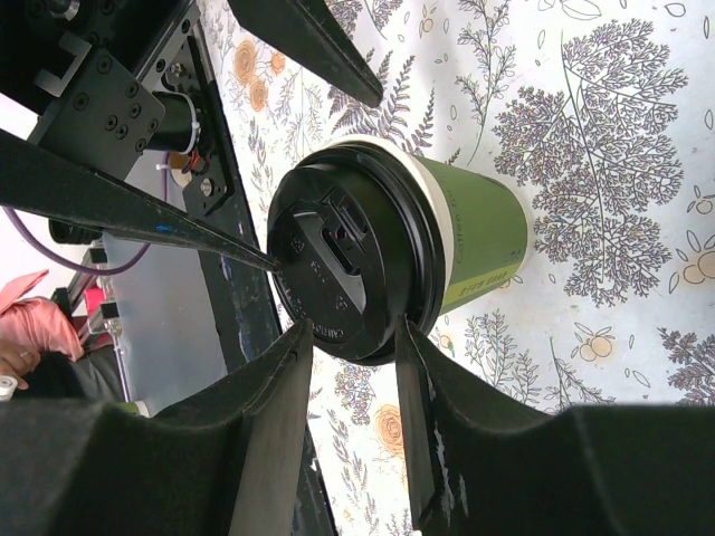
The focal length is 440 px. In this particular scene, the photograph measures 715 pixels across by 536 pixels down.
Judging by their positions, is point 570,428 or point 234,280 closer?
point 570,428

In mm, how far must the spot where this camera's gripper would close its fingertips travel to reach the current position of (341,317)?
19

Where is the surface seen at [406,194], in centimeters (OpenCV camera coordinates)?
(1.6, -2.6, 14.8)

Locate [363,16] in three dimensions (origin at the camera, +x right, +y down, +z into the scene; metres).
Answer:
(0.004, -0.180, 0.306)

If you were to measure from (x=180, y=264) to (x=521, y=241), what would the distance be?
18.56 inches

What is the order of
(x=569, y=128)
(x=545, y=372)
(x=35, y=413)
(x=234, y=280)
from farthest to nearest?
1. (x=234, y=280)
2. (x=545, y=372)
3. (x=569, y=128)
4. (x=35, y=413)

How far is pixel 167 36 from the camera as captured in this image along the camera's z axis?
0.178 meters

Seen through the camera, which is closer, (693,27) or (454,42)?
(693,27)

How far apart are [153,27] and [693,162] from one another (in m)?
0.230

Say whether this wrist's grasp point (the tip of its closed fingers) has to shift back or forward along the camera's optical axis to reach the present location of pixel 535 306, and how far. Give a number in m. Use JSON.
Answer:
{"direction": "forward", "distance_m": 0.090}

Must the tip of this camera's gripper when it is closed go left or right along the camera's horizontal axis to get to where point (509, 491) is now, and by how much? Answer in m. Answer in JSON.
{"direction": "right", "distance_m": 0.018}

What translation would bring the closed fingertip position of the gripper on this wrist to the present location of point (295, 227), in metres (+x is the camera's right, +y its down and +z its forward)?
(-0.023, -0.037, 0.025)

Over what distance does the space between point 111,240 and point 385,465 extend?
684mm

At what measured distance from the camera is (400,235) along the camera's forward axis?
0.146 m

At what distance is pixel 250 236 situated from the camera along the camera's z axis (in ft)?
1.461

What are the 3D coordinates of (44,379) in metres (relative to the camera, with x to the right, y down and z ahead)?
(-0.693, 0.235, 0.958)

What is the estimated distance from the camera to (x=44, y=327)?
95.8cm

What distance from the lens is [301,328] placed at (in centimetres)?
13.3

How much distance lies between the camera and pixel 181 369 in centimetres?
61.2

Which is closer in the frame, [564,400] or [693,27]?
[693,27]

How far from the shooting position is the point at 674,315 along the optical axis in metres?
0.195

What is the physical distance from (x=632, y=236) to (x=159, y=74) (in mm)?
223

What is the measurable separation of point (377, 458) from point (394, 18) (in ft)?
1.045

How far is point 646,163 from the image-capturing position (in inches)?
7.73

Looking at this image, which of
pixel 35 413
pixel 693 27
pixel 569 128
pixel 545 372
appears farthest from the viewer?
pixel 545 372

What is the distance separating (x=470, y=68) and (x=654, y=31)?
0.298ft

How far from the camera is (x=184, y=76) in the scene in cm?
49.2
